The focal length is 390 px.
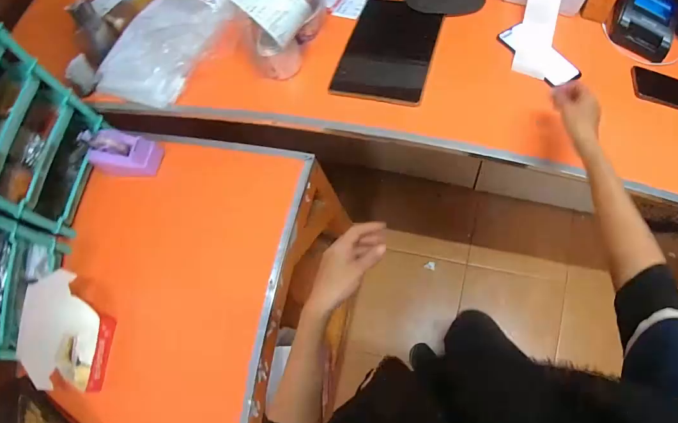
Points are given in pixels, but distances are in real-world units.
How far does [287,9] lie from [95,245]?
0.66 metres

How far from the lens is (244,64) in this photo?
707 mm

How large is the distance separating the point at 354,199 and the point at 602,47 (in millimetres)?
1103

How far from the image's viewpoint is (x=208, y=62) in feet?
2.39

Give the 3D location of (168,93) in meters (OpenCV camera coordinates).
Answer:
(-0.362, -0.240, 0.732)

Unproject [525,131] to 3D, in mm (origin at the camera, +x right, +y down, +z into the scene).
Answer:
(308, -141, 603)

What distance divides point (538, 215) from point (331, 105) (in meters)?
0.94

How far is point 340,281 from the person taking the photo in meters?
0.46

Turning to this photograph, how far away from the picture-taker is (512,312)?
1.31m

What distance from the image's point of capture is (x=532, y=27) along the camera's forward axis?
0.62m

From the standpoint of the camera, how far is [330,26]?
0.72 meters

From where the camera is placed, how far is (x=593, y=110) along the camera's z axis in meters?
0.43

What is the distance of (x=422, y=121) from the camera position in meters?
0.64

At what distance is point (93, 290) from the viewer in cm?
75.7

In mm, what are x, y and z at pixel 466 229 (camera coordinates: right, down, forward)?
(486, 68, 1453)
